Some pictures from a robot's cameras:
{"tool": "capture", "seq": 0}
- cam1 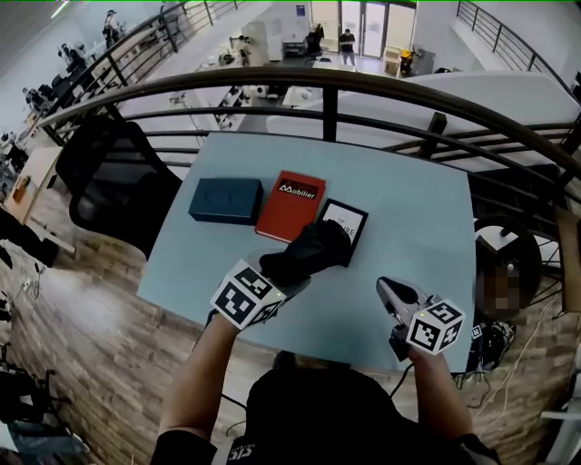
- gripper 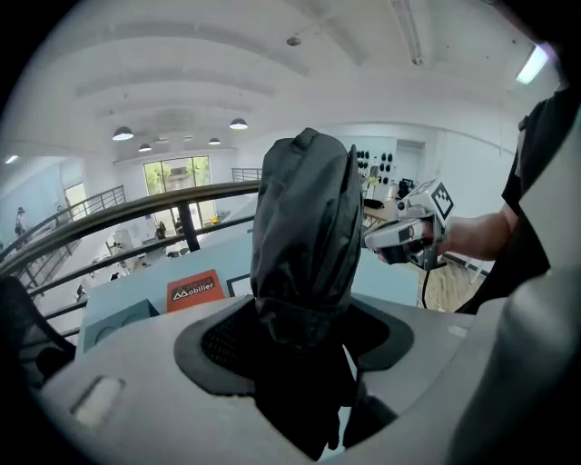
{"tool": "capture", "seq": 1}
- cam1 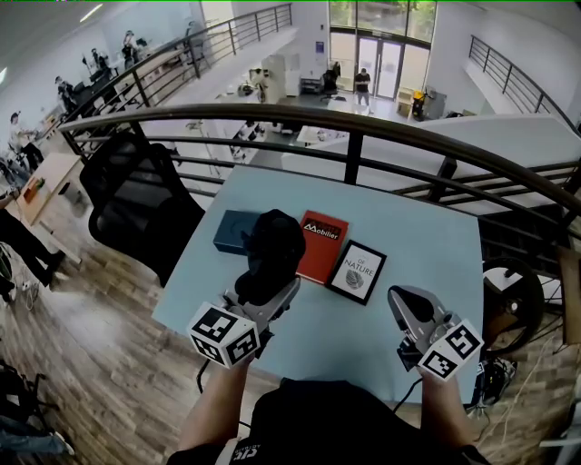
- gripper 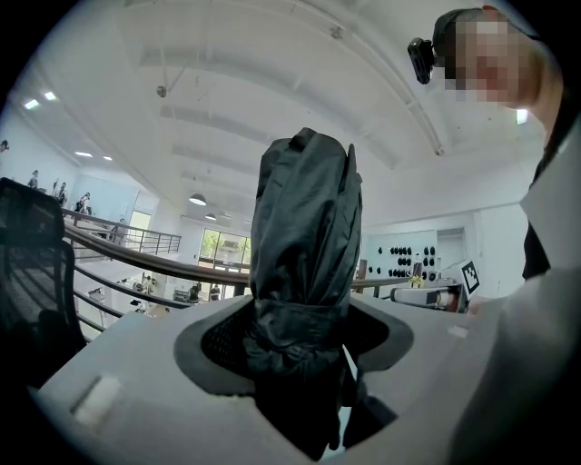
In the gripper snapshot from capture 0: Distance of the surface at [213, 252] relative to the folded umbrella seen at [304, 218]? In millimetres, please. 618 mm.
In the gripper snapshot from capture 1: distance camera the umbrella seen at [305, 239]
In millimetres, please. 89 mm.
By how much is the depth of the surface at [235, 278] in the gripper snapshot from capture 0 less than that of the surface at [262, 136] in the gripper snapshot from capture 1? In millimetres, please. 2521 mm.
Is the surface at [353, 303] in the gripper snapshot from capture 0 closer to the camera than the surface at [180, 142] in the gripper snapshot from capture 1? Yes.
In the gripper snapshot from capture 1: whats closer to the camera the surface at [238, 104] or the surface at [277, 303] The surface at [277, 303].
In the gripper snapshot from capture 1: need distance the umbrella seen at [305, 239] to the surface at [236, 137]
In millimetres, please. 3897 mm.
